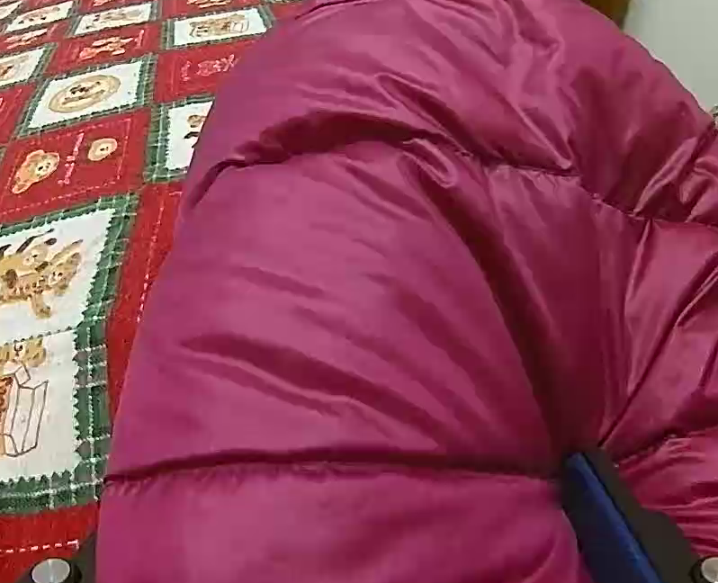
Checking: how far is the spot at pixel 254,370 from my camera right now? (in centimeters) Tell me briefly.
9.2cm.
Which one is more in the foreground, the spot at pixel 577,147 or the spot at pixel 177,524? Tell me briefly.
The spot at pixel 177,524.
Compute the depth of the spot at pixel 372,185 in camera coordinates. (in centimeters) Answer in a sentence.
I'd estimate 11.5cm.
The spot at pixel 147,144 and the spot at pixel 402,483: which one is nearer to the camera? Answer in a sentence.
The spot at pixel 402,483 is closer to the camera.
How far back from the lens is the spot at pixel 61,212? (in centimeters) Answer in a sentence.
That's 21.6cm.
dist the spot at pixel 372,185 to the spot at pixel 402,483? (in centimeters) Answer in a sentence.
It comes to 6.1cm.
